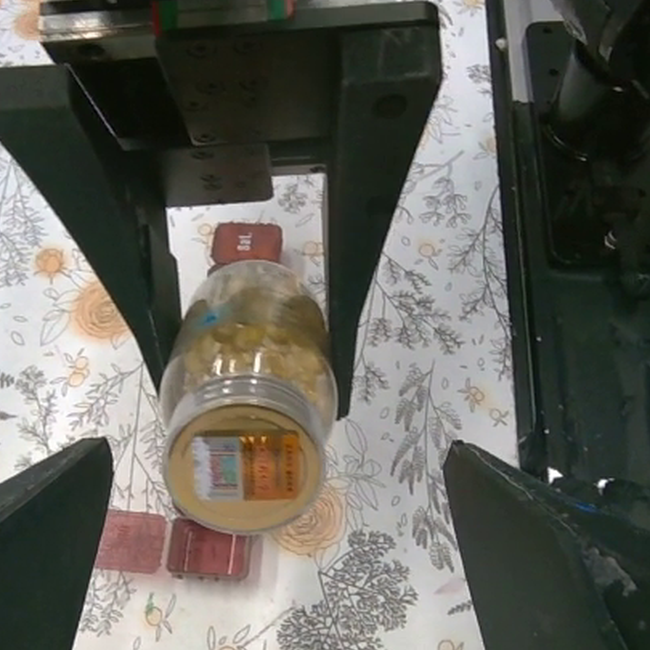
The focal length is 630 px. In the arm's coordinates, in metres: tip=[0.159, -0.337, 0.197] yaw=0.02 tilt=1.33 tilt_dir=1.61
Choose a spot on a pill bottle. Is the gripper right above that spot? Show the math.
Pill bottle: at (249, 385)
Spot straight below the gripper: (278, 455)
Offset right in the image ≈ -0.006 m
Offset up in the image ≈ 0.014 m
Image right, in the arm's axes = (cos(yaw), sin(yaw)) = (cos(0.02), sin(0.02)) = (1.000, 0.020)
Image up, in the arm's axes = (-sin(yaw), cos(yaw)) = (-0.020, 1.000)
Move = offset right × image right + offset up × image up = -0.006 × (1.000, 0.020) + 0.014 × (-0.020, 1.000) = (-0.006, 0.014) m
New position = tip + move = (0.159, -0.337) + (-0.006, 0.014) = (0.153, -0.323) m
Length of the move = √((-0.006)² + 0.014²) = 0.015 m
Lined up (within 0.02 m)? 0.015 < 0.02, so yes
